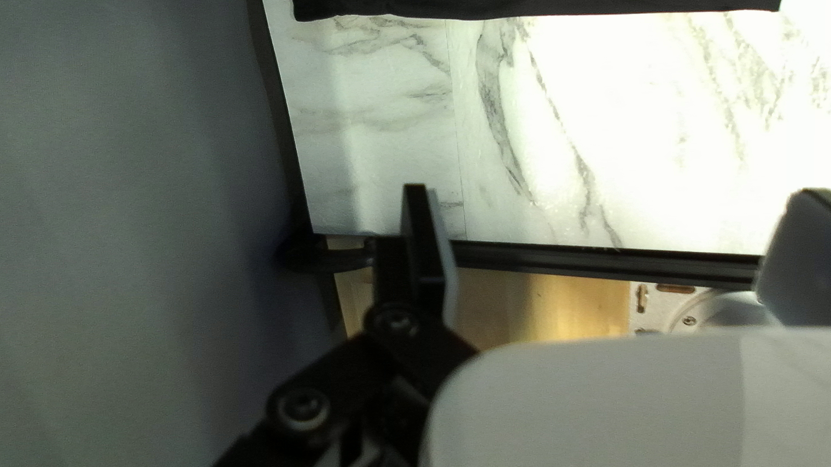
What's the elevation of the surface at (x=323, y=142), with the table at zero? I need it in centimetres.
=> approx. 0.0 cm
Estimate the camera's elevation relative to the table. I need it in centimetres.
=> approx. 45.6 cm
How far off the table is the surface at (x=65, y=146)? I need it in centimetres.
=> approx. 21.1 cm
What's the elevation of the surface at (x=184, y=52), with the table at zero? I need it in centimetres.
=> approx. 8.0 cm
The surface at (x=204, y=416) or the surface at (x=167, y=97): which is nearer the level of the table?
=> the surface at (x=167, y=97)
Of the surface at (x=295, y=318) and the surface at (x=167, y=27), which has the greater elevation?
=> the surface at (x=167, y=27)
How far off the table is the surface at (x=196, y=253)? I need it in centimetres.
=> approx. 13.7 cm
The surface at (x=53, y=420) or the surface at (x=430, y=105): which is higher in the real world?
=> the surface at (x=53, y=420)
